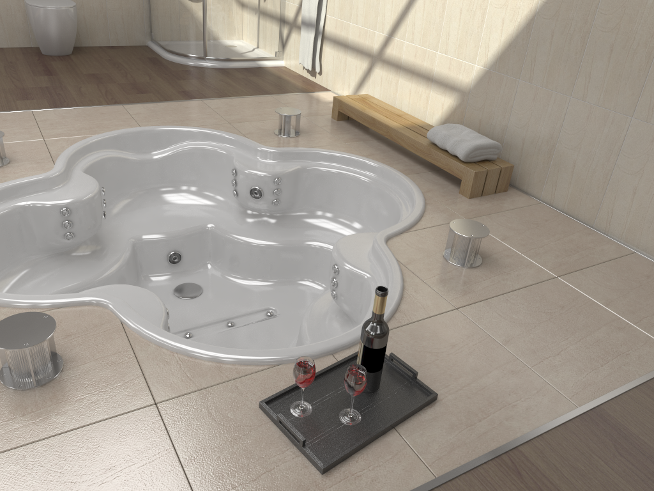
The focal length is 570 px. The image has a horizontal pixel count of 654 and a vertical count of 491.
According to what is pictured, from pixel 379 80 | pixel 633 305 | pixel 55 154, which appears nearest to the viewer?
pixel 633 305

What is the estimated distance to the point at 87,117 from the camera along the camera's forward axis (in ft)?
10.5

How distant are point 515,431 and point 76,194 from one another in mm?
2004

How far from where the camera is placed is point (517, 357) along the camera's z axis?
169 centimetres

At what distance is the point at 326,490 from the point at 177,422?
0.40 metres

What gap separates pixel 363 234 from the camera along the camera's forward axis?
7.81 ft

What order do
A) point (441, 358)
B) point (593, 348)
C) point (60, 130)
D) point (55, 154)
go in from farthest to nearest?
point (60, 130)
point (55, 154)
point (593, 348)
point (441, 358)

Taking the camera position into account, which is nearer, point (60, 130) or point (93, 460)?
point (93, 460)

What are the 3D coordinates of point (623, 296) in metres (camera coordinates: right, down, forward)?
(1.07, 0.19, 2.04)

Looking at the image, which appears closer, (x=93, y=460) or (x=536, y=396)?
(x=93, y=460)

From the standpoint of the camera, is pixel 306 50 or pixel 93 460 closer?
pixel 93 460

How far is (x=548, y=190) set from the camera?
2696 millimetres

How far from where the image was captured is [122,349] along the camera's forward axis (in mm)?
1569

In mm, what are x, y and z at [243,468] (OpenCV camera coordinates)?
(-188, 498, 1268)

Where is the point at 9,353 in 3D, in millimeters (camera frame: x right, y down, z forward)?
(-775, 263, 1385)

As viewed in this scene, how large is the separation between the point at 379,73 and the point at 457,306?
87.0 inches

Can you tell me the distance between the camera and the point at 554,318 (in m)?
1.89

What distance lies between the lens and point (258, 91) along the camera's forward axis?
4.00 meters

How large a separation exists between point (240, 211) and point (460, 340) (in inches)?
67.6

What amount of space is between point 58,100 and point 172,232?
124cm

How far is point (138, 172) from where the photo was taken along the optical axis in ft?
10.2

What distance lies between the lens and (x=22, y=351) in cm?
138

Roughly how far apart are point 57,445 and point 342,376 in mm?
706
